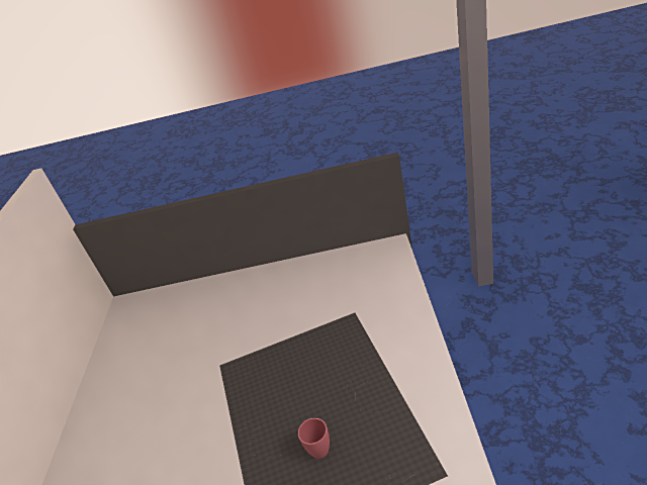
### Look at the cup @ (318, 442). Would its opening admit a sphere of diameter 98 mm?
No.

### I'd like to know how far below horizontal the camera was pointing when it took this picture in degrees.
35

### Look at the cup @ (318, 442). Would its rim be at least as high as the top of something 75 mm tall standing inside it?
No.

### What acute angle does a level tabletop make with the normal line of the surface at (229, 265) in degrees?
1

